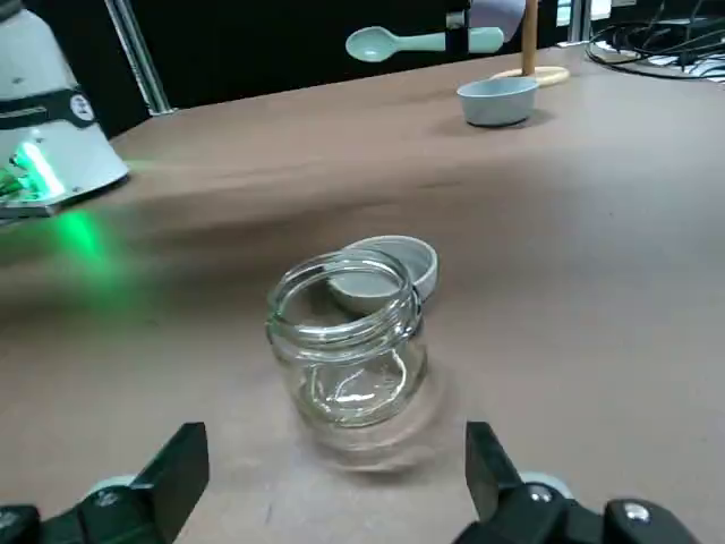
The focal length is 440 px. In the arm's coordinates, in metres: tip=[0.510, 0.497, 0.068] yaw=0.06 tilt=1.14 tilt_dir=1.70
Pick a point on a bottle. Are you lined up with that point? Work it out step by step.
Bottle: pixel (346, 346)
Going straight down, the gripper lands at: (367, 523)
Offset right in the picture ~ -0.003 m
Offset up in the picture ~ 0.061 m
Picture right, in the arm's axes = (cos(yaw), sin(yaw)) = (cos(0.06), sin(0.06)) = (0.998, 0.060)
Picture up, in the arm's axes = (-sin(yaw), cos(yaw)) = (-0.060, 0.998)
Move = offset right * picture right + offset up * picture up = -0.003 * (0.998, 0.060) + 0.061 * (-0.060, 0.998) = (-0.007, 0.061) m
Target = tip + move = (0.510, 0.497) + (-0.007, 0.061) = (0.503, 0.558) m
Length of the move = sqrt((-0.007)**2 + 0.061**2) = 0.061 m
Lined up (within 0.02 m)? 0.061 >= 0.02, so no
